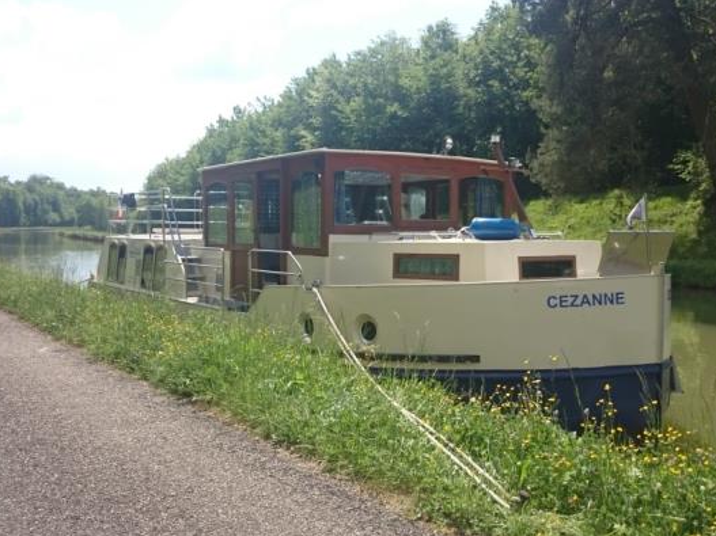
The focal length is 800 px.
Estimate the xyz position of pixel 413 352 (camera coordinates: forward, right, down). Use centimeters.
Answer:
(782, 54, 82)

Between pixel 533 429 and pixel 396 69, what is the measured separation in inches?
1550

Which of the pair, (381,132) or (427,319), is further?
(381,132)

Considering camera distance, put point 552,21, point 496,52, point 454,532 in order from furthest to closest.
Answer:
point 496,52, point 552,21, point 454,532

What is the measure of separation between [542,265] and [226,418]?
374cm

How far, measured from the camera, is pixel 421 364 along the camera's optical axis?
774cm

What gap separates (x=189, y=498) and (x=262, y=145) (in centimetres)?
5141

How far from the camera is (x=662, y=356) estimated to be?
286 inches

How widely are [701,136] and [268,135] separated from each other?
115ft

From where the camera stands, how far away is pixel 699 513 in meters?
3.81

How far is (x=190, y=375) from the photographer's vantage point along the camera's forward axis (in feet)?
22.7

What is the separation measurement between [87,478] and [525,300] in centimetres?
405

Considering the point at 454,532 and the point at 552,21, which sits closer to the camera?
the point at 454,532

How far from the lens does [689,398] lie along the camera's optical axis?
9.49 meters

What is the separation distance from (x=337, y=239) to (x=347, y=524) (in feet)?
17.4

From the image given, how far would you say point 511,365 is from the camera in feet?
24.2

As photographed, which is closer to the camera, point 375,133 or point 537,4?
point 537,4

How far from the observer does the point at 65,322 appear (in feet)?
34.4

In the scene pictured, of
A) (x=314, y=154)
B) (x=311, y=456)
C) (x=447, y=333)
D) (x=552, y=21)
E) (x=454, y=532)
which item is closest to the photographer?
(x=454, y=532)

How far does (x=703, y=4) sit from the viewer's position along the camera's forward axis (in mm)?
21297

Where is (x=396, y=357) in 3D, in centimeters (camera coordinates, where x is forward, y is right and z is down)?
(797, 38, 89)

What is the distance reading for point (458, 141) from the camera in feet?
124

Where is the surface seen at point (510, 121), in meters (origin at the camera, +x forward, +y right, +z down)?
(36.60, 6.96, -6.71)
